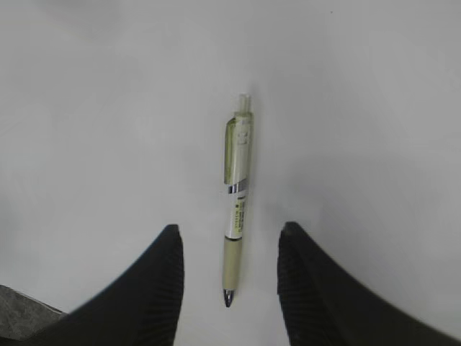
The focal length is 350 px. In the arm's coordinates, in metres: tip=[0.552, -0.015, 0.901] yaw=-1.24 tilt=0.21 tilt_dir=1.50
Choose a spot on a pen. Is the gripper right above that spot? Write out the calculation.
Pen: pixel (239, 129)
Going straight down, the gripper lands at: (259, 141)
Offset right in the picture ≈ -0.011 m
Offset up in the picture ≈ 0.010 m
Picture right, in the arm's axes = (cos(yaw), sin(yaw)) = (cos(-1.24), sin(-1.24)) = (0.325, -0.946)
Picture up, in the arm's axes = (-sin(yaw), cos(yaw)) = (0.946, 0.325)
Move = offset right × picture right + offset up × picture up = -0.011 × (0.325, -0.946) + 0.010 × (0.946, 0.325) = (0.006, 0.014) m
Goal = tip + move = (0.552, -0.015) + (0.006, 0.014) = (0.558, -0.001) m
Distance to move = √(0.006² + 0.014²) = 0.015 m
Lined up (within 0.02 m)? 0.015 < 0.02, so yes
